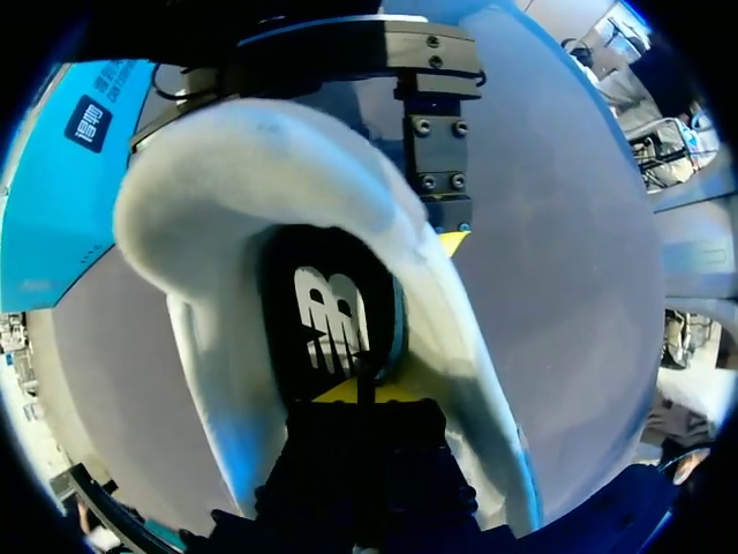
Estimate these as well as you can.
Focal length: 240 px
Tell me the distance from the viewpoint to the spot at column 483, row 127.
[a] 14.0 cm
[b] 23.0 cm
a

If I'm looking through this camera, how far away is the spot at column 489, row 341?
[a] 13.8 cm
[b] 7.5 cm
a

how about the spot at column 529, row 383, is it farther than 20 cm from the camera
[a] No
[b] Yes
a

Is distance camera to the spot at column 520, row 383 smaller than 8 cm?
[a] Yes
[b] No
b

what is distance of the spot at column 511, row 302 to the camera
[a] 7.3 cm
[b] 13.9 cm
b

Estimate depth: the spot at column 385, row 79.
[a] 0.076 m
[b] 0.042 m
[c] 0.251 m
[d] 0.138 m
d

